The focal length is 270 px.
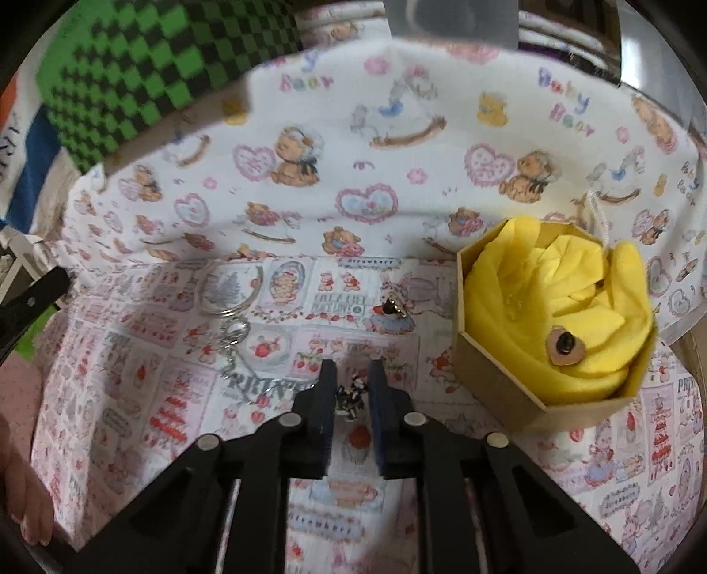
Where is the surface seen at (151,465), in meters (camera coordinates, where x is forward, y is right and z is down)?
(0.118, -0.135, 0.113)

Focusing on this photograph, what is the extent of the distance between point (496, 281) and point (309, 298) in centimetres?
11.8

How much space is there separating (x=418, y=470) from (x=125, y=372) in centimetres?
23.4

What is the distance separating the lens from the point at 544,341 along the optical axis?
11.5 centimetres

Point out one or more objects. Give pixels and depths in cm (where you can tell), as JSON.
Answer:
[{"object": "chain", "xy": [234, 349]}, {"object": "bangle", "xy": [228, 287]}, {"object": "box", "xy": [499, 379], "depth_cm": 9.5}, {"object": "printed cloth", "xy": [132, 397], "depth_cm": 15.0}, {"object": "dark charm", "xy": [351, 395], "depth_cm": 12.6}]

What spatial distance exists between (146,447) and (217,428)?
68 millimetres

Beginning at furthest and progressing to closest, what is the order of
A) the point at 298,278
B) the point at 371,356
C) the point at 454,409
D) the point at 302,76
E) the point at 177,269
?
1. the point at 177,269
2. the point at 298,278
3. the point at 371,356
4. the point at 454,409
5. the point at 302,76

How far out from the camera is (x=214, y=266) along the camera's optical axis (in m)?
0.22

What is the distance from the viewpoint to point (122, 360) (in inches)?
6.72

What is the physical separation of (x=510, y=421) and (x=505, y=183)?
126 millimetres

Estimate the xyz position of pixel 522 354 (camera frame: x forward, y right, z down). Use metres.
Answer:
(0.099, 0.074, 0.024)

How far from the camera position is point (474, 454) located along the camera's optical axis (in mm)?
63

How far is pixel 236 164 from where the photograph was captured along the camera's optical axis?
0.14m

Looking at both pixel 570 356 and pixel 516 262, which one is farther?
pixel 516 262

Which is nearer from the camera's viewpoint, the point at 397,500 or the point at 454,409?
the point at 397,500

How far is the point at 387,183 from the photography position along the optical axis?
141 mm

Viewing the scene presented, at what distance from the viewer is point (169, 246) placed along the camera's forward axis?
0.722ft

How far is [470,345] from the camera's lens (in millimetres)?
104
